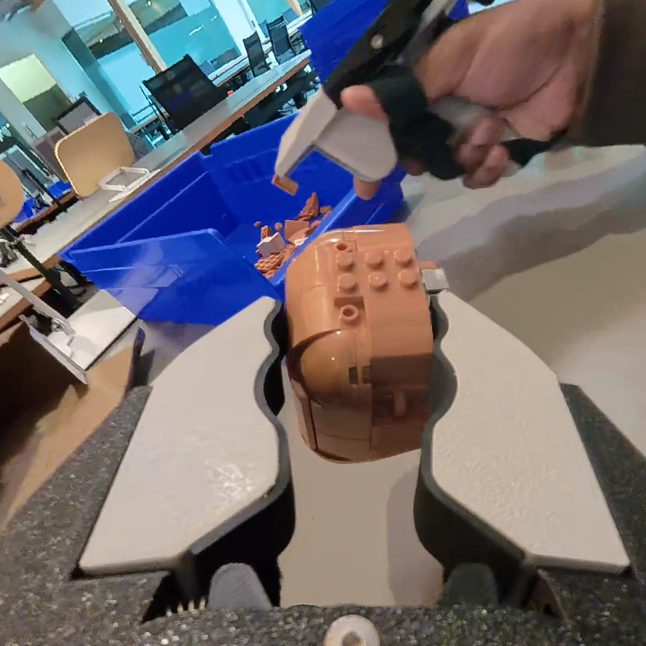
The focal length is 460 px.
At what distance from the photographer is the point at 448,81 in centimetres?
24.5

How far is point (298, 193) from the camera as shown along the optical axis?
52.5cm

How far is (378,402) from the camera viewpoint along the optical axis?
0.119 meters

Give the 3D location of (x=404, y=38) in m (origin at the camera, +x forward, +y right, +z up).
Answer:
(0.239, 0.044, 0.148)

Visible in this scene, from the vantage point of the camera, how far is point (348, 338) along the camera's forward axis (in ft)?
0.374

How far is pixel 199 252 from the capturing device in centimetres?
32.1

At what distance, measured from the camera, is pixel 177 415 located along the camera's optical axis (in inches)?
3.42

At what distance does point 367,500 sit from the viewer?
8.32 inches

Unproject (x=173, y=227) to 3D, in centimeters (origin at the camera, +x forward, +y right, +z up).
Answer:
(56.1, -17.3, 11.3)

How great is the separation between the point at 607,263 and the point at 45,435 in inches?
17.87

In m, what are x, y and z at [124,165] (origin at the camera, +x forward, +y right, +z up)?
(2.143, -0.871, 0.706)

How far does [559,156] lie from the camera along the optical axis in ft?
1.192

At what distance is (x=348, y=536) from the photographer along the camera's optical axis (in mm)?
203

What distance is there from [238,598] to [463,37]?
0.269 meters
